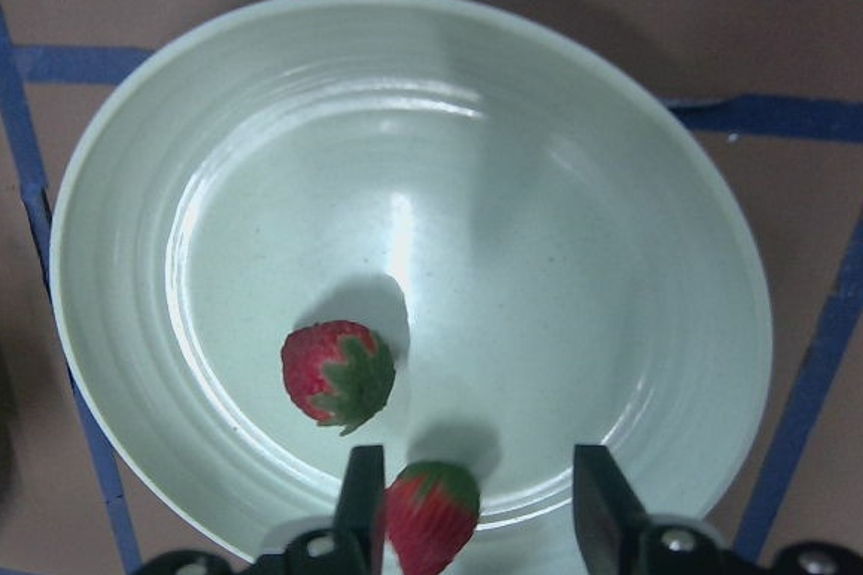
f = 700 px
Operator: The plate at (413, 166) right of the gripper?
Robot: No
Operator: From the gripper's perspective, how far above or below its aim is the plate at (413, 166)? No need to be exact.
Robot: Up by 7 centimetres
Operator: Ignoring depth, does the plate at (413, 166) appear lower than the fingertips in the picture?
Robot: No
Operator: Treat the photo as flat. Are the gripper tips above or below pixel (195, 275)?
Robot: Below
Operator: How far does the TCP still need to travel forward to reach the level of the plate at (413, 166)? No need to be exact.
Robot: Approximately 4 centimetres
